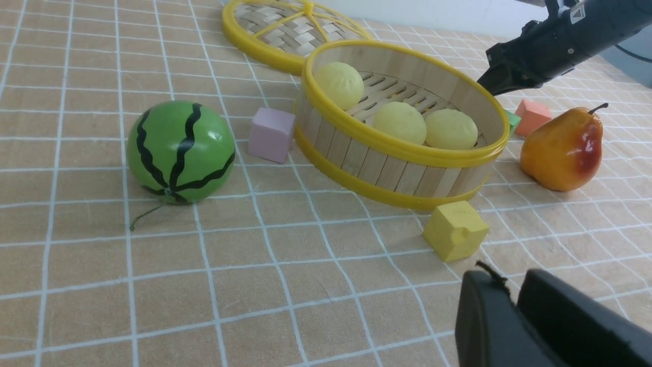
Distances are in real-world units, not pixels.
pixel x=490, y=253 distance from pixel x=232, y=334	0.25 meters
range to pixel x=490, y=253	0.41 meters
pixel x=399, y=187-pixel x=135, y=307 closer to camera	pixel x=135, y=307
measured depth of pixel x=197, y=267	0.31 meters
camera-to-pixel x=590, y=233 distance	0.47 meters
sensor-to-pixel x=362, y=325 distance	0.31 meters
